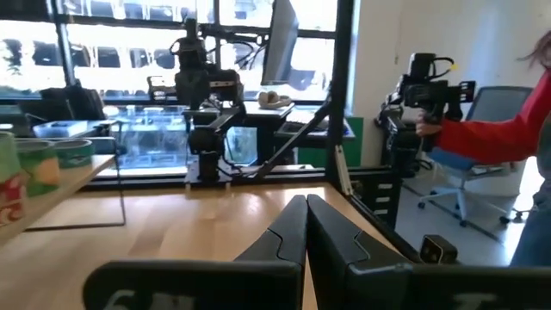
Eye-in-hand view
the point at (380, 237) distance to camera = 0.55 meters
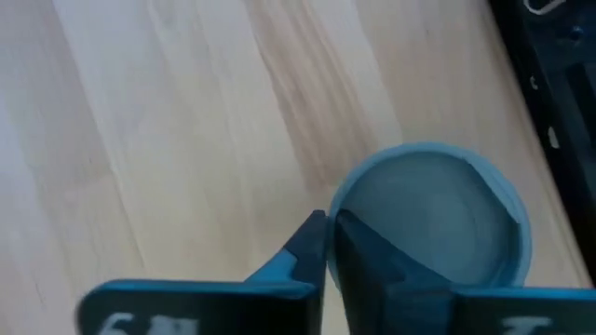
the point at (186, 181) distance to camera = 0.15 meters
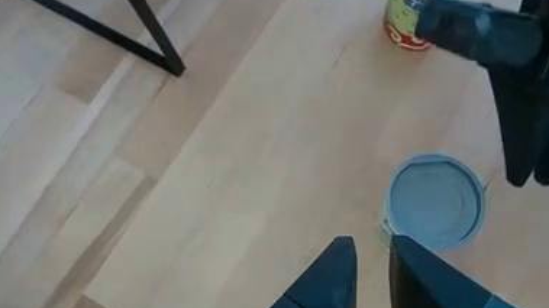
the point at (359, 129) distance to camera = 0.40 meters
